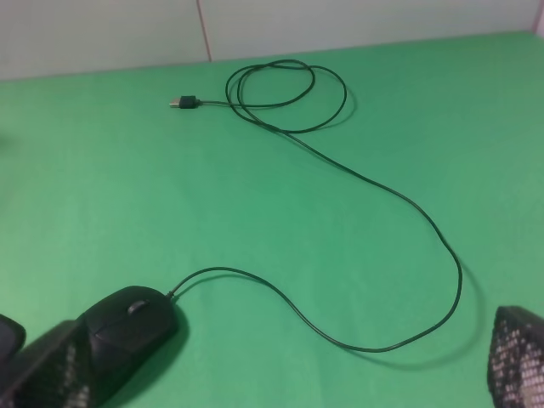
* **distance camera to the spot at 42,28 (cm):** 62
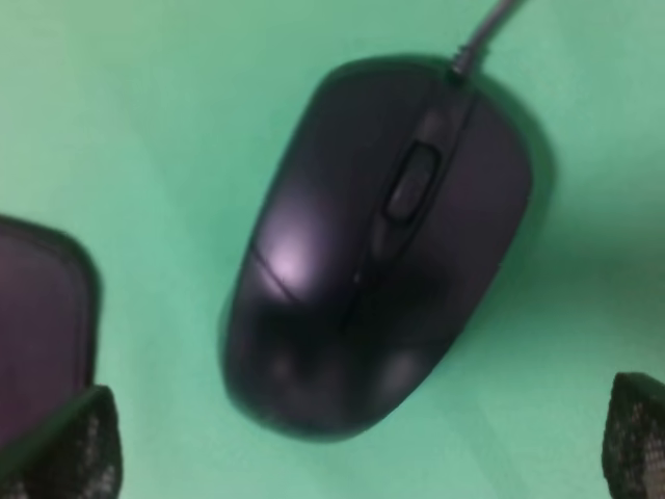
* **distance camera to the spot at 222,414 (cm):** 21
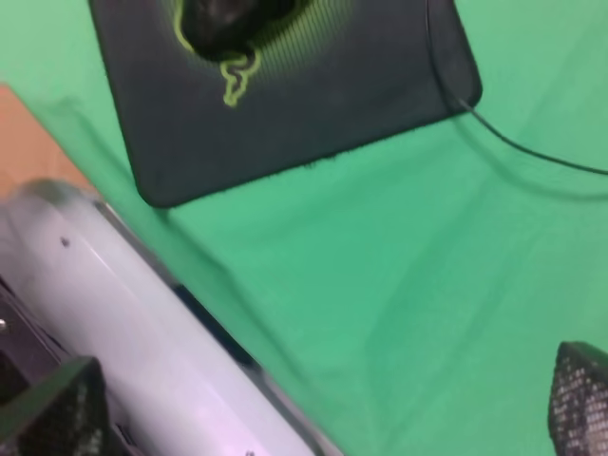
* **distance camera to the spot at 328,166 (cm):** 40
